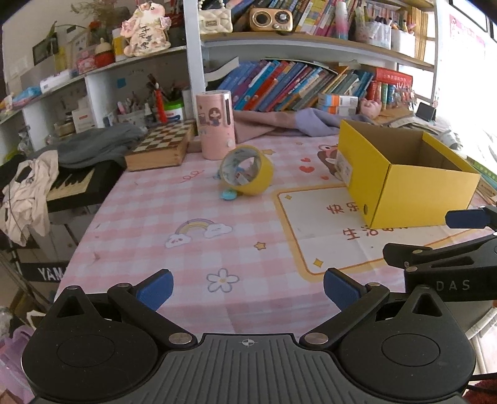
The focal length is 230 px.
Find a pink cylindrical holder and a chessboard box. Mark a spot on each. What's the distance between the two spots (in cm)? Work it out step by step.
Pink cylindrical holder: pixel (214, 124), depth ≈ 50.5 cm
Chessboard box: pixel (161, 146), depth ≈ 53.6 cm
Gap across the image ≈ 14.4 cm
Depth gap = 53.6 - 50.5 = 3.1 cm
Distance = √(gap across the image² + depth gap²) = √(14.4² + 3.1²) = 14.7 cm
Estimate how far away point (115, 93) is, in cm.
80.4
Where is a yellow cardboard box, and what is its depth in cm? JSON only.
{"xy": [404, 177], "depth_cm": 28.0}
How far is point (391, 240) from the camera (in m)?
0.324
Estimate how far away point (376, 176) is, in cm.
31.3
